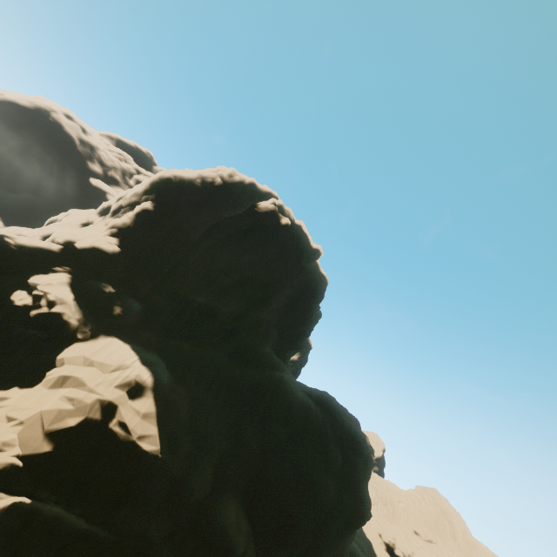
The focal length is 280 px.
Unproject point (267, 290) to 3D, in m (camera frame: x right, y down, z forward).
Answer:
(-1.39, 1.50, 35.66)

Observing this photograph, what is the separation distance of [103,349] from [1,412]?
6.19 m

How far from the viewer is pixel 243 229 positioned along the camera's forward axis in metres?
30.9

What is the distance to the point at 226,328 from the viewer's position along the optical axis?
35.6 meters

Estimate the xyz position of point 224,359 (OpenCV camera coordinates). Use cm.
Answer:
(-623, 947, 3241)

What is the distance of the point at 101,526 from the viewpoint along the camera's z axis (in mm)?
17500

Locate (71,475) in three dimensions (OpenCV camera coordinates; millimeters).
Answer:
(-12501, 11922, 16844)

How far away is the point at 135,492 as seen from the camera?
18.5m

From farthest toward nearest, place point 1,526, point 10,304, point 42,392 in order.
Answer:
point 10,304 > point 42,392 > point 1,526

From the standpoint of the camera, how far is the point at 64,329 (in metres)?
20.5

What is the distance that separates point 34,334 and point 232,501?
21.1 m

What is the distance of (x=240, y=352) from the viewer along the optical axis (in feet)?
117

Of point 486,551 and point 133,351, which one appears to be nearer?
point 133,351

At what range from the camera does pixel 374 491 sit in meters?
73.7

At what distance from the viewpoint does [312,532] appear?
26.1m

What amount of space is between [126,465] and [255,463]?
1467 centimetres

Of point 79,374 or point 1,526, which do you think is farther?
point 79,374

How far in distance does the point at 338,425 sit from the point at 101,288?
32001 millimetres

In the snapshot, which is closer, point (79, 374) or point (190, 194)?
point (79, 374)

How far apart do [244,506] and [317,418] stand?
41.5 feet

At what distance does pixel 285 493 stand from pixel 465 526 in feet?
236

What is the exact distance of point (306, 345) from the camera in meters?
47.6

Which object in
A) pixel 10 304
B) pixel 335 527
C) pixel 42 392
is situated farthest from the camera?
pixel 335 527
